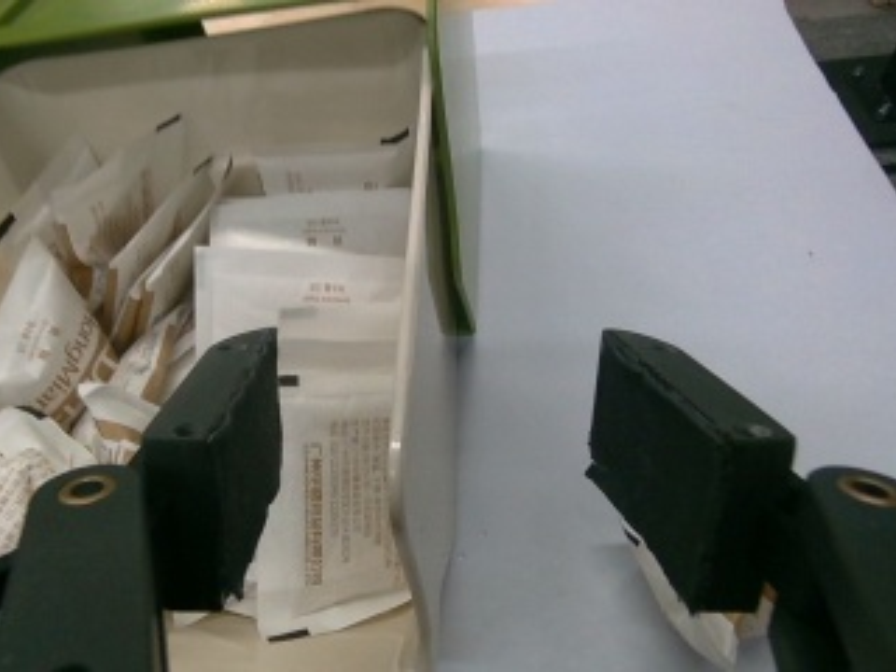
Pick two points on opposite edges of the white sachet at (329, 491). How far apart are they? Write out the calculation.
Actual size ~ 7.9 cm
Opposite edges: (324, 308), (333, 627)
Apparent size = sqrt((333 - 324)**2 + (627 - 308)**2) = 319 px
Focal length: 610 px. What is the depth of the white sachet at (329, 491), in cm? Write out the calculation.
Depth = focal length * actual size / apparent size = 610 * 7.9 / 319 = 15.1 cm
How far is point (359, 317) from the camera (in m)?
0.160
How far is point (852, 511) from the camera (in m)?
0.062
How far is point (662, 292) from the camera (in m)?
0.231
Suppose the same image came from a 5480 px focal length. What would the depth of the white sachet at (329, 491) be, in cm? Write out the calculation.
Depth = focal length * actual size / apparent size = 5480 * 7.9 / 319 = 135.7 cm
